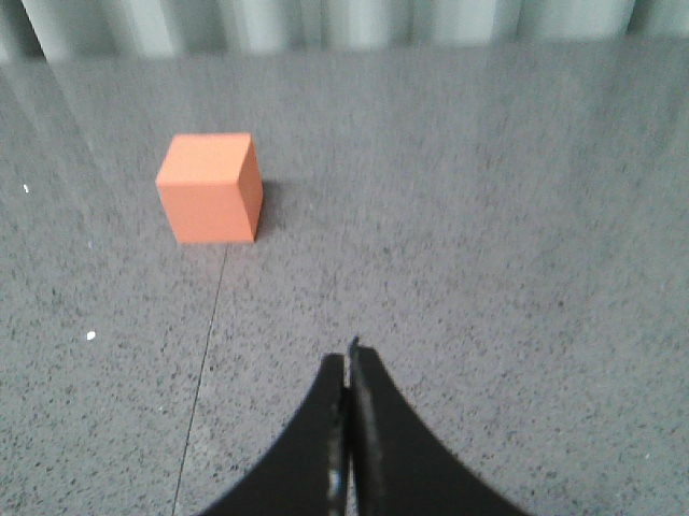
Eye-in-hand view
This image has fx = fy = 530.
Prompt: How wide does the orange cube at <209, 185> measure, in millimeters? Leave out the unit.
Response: 84

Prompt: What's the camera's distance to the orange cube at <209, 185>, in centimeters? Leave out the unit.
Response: 37.5

